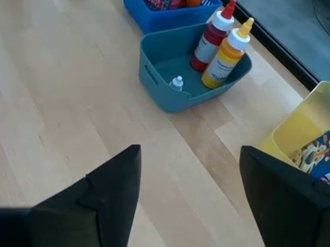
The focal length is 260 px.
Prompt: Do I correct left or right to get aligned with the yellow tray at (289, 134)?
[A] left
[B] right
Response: [B] right

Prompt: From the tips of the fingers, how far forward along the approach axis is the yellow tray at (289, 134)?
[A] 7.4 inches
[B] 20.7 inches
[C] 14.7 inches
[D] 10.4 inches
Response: [D] 10.4 inches

